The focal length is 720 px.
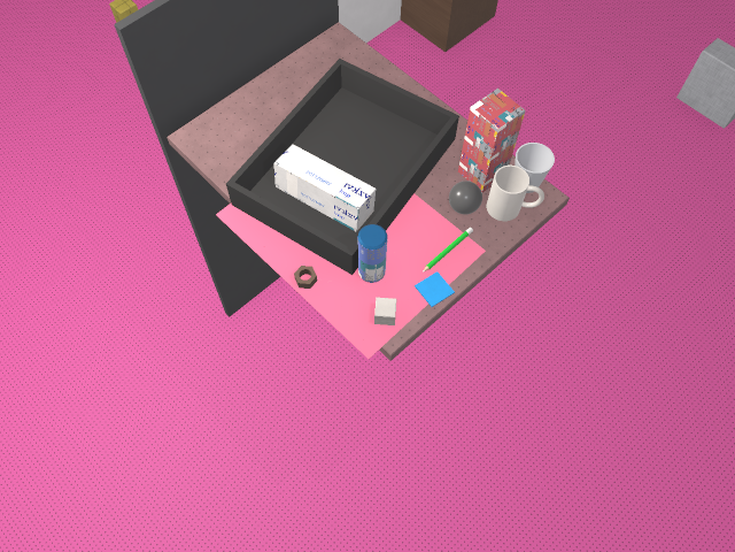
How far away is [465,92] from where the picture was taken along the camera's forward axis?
285.6 cm

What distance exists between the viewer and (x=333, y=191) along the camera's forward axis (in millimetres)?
1396

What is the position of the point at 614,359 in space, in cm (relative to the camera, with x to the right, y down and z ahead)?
(78.8, 26.5, 232.4)

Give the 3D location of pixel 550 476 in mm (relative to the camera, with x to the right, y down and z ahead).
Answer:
(540, 592, 2145)

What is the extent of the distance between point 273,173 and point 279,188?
0.049m

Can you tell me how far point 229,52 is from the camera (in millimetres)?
1542

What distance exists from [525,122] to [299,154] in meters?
1.572

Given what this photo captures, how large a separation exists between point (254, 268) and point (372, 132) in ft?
2.812

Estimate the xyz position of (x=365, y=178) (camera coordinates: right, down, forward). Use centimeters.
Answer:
(-0.4, -20.3, 150.5)

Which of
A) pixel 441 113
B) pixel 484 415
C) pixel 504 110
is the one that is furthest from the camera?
pixel 484 415

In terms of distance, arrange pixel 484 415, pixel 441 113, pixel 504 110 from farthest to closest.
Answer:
pixel 484 415 > pixel 441 113 > pixel 504 110

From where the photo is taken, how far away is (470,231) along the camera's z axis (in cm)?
143.8

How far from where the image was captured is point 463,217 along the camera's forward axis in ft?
4.804

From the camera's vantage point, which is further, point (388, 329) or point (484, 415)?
point (484, 415)

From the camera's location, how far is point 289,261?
4.636 ft

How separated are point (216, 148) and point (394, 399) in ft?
3.452

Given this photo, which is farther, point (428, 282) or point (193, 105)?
point (193, 105)

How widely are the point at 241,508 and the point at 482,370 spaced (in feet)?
2.801

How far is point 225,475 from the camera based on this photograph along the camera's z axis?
213.5 centimetres

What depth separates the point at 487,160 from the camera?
1403 mm

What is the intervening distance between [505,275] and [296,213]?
3.880ft

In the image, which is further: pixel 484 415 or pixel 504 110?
pixel 484 415

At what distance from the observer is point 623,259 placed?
8.199 ft
